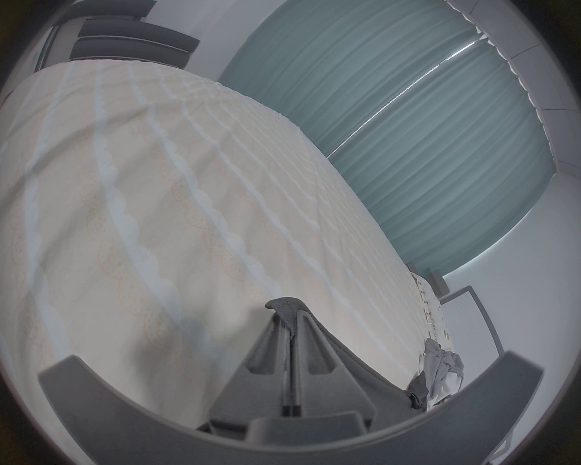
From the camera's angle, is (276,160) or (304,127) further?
(304,127)

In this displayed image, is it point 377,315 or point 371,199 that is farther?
point 371,199

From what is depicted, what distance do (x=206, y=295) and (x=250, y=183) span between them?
0.530ft

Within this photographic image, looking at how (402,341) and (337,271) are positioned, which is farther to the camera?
(402,341)

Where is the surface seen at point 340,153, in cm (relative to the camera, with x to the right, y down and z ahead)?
(44.3, -67.8, 123.5)

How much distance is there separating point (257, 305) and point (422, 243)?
5.706ft

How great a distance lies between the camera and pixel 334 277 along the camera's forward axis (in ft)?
0.77

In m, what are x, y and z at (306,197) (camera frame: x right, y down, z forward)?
(0.037, -0.073, 0.326)

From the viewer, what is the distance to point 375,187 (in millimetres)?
1235

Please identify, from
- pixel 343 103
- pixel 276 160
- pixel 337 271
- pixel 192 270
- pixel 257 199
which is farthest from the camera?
pixel 343 103

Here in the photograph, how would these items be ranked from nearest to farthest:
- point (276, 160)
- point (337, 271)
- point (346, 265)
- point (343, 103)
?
1. point (337, 271)
2. point (346, 265)
3. point (276, 160)
4. point (343, 103)

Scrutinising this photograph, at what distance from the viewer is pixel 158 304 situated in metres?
0.08

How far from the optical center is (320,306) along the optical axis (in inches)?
6.98

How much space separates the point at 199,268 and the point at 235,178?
13.4 centimetres

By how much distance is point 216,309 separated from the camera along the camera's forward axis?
10.2 centimetres

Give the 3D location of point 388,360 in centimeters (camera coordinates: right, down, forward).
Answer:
(18.8, 24.2, 21.3)

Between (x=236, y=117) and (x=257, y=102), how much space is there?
0.44 meters

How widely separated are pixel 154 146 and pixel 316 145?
1395mm

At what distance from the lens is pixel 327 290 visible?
8.00 inches

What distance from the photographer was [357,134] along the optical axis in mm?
1121

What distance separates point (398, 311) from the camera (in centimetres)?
39.0

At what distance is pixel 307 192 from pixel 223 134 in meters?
0.21

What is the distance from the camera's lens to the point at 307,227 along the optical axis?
0.845 ft
